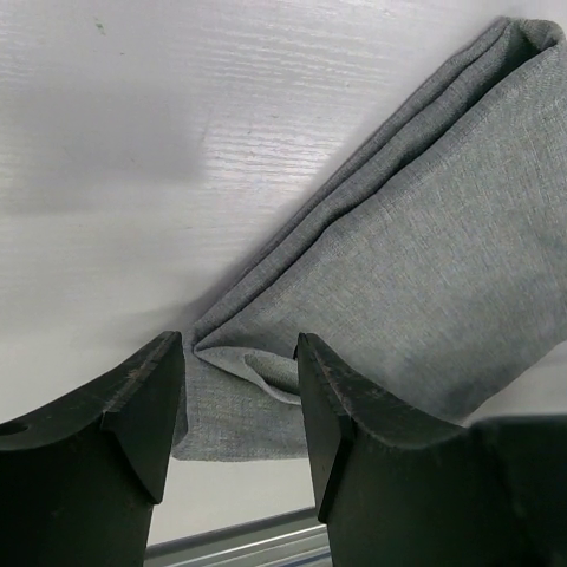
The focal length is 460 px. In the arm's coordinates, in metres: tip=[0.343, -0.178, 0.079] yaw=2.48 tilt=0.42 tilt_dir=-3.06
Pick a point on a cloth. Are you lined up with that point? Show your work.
Cloth: pixel (451, 254)
Spot straight below the gripper: (196, 245)
Error right in the picture: about 0.140 m
Error up in the picture: about -0.030 m
Picture right, in the arm's axes = (cos(yaw), sin(yaw)) = (cos(2.48), sin(2.48)) = (-0.789, 0.614)
Picture up, in the arm's axes = (-sin(yaw), cos(yaw)) = (-0.614, -0.789)
Move = error right * picture right + error up * picture up = 0.140 * (-0.789, 0.614) + (-0.030) * (-0.614, -0.789) = (-0.092, 0.110) m
New position = tip + move = (0.343, -0.178) + (-0.092, 0.110) = (0.251, -0.068) m
Distance to move = sqrt((-0.092)^2 + 0.110^2) = 0.143 m
Lined up (within 0.02 m)? 0.143 >= 0.02, so no
